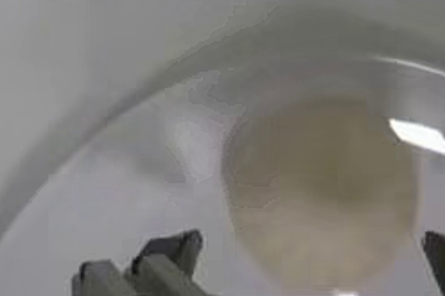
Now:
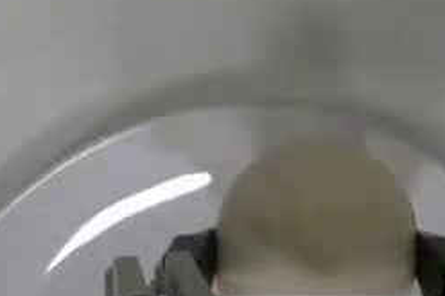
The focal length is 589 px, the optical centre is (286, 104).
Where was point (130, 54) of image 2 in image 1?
out of view
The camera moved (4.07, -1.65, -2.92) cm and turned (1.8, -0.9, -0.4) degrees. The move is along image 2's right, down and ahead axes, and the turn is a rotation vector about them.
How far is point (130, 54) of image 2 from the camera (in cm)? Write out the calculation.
Match in image 1: out of view, so can't triangulate
Depth by eye ≈ 31.9 cm
